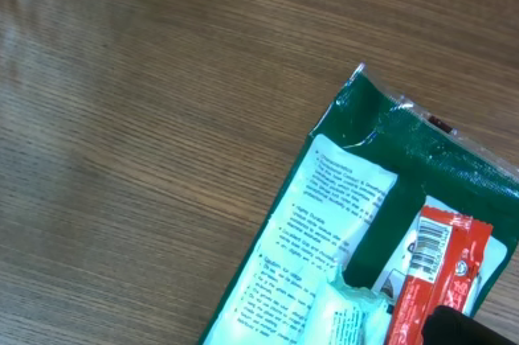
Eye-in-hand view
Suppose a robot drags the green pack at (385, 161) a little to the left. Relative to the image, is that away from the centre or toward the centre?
toward the centre

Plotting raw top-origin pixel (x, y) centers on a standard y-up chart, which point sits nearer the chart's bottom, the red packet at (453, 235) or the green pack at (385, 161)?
the green pack

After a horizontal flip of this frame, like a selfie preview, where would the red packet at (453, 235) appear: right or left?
left

